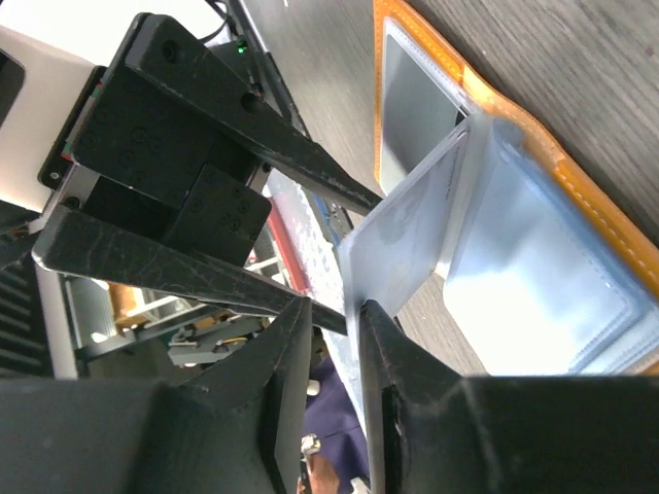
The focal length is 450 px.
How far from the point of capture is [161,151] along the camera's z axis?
17.9 cm

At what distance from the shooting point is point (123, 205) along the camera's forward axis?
7.23 inches

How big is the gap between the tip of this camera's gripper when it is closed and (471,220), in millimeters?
57

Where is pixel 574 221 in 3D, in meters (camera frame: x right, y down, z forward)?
(0.061, -0.006, 0.109)

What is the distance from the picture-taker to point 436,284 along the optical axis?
0.23m

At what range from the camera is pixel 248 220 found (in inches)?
8.75

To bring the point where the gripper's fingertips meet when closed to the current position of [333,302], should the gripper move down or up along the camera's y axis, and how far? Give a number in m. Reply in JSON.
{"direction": "down", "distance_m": 0.054}

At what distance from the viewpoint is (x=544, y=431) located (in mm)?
31

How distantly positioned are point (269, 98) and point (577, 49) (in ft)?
1.26

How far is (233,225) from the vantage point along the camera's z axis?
216mm

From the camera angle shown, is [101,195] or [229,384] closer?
[229,384]

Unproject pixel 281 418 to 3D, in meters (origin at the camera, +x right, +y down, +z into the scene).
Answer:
(-0.009, 0.031, 0.080)

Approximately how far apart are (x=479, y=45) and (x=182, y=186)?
4.99 inches

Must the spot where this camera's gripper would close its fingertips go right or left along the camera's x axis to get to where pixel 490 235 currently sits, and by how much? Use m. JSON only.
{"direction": "right", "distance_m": 0.053}

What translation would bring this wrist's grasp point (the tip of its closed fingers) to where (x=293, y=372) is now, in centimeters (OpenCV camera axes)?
(-0.9, 0.8, -5.0)

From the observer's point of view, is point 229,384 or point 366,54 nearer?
point 229,384

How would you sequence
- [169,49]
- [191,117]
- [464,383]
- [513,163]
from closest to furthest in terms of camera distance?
[464,383]
[513,163]
[169,49]
[191,117]

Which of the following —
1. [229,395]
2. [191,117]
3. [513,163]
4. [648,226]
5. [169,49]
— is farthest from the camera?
[191,117]

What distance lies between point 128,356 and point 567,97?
4982 millimetres

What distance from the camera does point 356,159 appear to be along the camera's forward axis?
0.28 m

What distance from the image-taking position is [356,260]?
12.5 centimetres

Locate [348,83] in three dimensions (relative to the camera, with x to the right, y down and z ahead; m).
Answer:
(0.011, -0.091, 0.249)

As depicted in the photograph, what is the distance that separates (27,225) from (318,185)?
0.456 feet

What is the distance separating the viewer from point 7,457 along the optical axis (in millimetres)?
31

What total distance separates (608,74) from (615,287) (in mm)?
48

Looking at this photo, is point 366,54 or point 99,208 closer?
point 99,208

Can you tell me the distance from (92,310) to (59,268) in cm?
483.6
